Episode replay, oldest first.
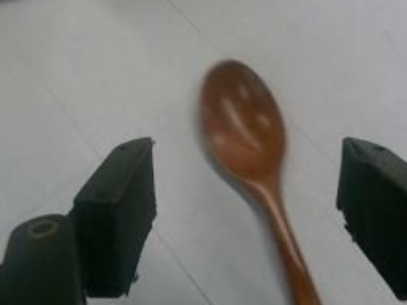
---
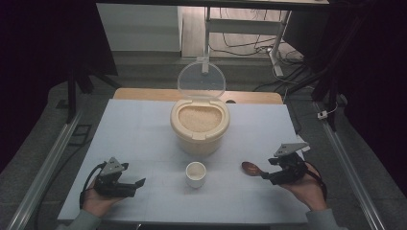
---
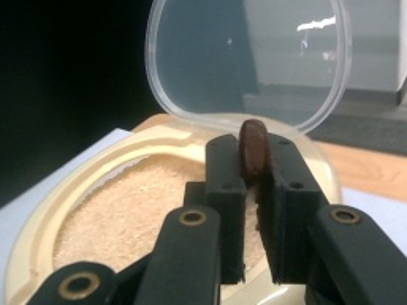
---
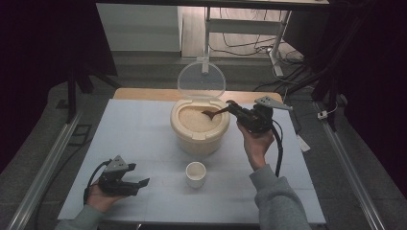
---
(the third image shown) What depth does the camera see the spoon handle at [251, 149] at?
92 millimeters.
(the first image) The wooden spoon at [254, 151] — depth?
177 millimeters.
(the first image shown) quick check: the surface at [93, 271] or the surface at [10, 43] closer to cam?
The surface at [93, 271].
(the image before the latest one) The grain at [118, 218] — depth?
234 millimeters.
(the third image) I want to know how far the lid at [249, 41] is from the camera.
218 millimeters.
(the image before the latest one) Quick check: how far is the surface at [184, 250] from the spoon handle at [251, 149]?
39 millimeters.
